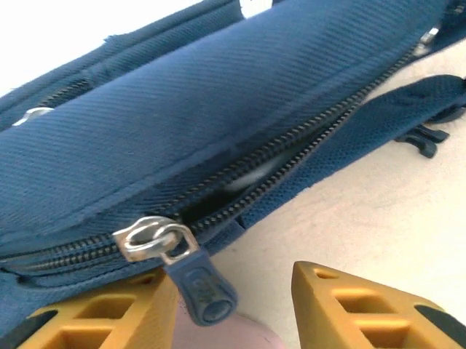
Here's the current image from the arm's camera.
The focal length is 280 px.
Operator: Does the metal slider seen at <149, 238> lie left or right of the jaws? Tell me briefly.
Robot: Left, that's it.
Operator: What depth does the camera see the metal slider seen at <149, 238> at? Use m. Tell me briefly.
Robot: It's roughly 0.063 m from the lens.
